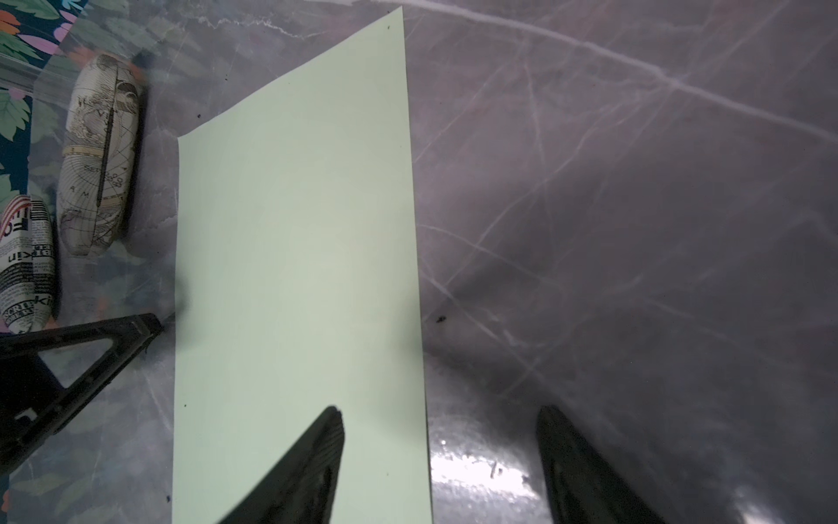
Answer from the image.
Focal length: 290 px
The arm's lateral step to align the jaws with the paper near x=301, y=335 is 7 centimeters to the left.
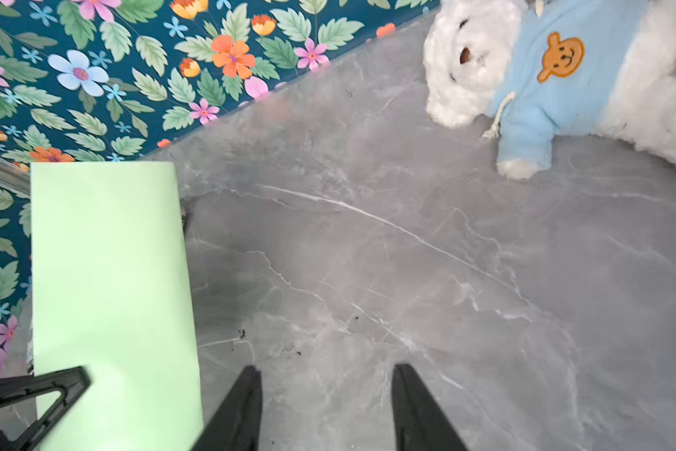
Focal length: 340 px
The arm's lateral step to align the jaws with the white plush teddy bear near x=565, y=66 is 21 centimeters to the right.
